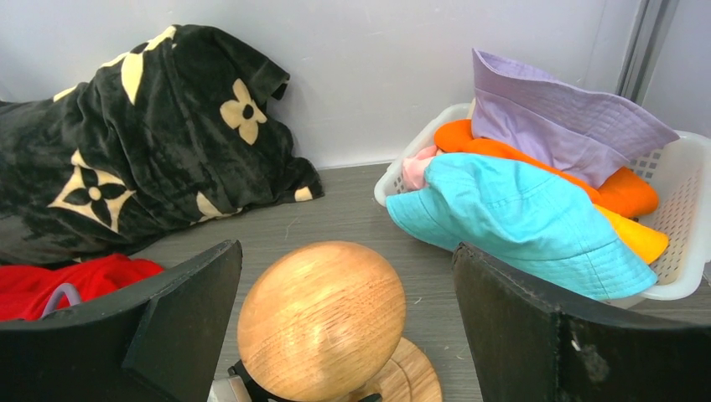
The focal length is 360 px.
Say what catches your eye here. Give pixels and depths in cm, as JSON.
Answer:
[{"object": "white basket", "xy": [671, 251], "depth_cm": 37.0}, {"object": "teal hat", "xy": [520, 218], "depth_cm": 35.3}, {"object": "lavender hat", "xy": [553, 117], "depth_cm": 40.4}, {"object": "pink hat", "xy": [415, 167], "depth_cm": 49.1}, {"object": "orange hat", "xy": [495, 146], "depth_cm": 44.1}]

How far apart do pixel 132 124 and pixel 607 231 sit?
0.618 m

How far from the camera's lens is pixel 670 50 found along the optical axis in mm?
487

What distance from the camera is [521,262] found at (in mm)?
357

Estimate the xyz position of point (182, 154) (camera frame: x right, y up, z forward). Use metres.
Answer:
(-0.267, 0.081, 0.572)

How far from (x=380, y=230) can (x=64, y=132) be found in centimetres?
51.9

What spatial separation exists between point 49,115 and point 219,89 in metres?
0.281

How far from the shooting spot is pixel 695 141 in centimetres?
42.4

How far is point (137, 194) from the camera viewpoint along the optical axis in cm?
58.2

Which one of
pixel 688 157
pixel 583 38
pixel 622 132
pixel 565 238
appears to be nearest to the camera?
pixel 565 238

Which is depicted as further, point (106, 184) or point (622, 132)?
point (106, 184)

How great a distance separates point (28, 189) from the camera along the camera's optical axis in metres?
0.577

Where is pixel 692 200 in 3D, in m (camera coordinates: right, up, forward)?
(0.369, 0.005, 0.387)

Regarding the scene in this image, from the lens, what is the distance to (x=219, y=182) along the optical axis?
61.5 cm

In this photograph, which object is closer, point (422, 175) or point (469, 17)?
point (422, 175)

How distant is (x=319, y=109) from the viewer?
2.236 feet

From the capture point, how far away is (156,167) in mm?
575

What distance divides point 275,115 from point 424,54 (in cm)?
29.9
